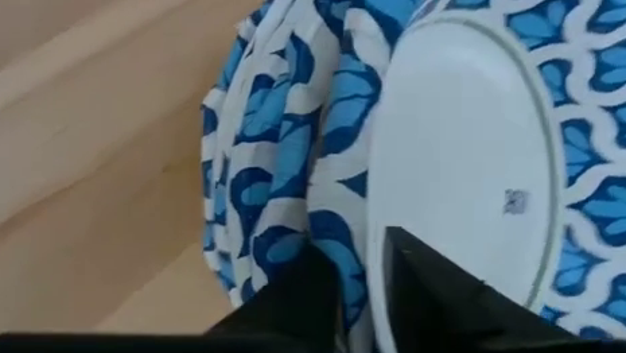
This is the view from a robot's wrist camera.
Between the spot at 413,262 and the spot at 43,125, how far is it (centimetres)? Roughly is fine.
14
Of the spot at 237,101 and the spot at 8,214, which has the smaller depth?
spot at 237,101
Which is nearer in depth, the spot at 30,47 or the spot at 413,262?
spot at 413,262
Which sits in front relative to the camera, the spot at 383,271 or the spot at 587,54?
spot at 383,271
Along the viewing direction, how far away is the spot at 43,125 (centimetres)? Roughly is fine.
16
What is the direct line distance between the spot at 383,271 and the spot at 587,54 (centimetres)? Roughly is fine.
13
